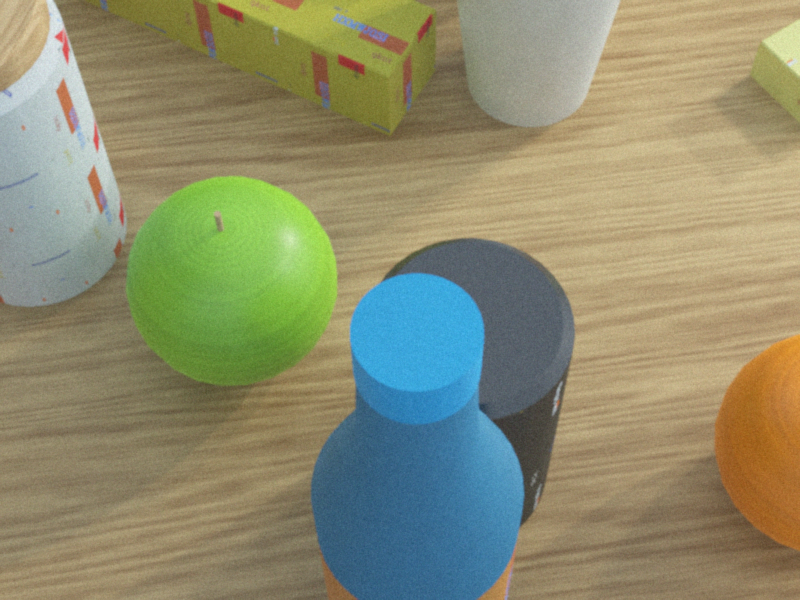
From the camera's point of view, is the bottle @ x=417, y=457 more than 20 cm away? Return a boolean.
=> True
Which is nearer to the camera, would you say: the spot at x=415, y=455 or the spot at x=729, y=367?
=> The spot at x=415, y=455
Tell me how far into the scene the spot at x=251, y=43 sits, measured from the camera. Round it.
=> Around 62 cm
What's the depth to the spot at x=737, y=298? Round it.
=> Around 58 cm
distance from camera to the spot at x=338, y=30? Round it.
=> Around 60 cm
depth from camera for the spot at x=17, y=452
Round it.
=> Around 55 cm
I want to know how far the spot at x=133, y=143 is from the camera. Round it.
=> Around 62 cm
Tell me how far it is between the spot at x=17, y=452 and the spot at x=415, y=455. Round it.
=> Around 27 cm
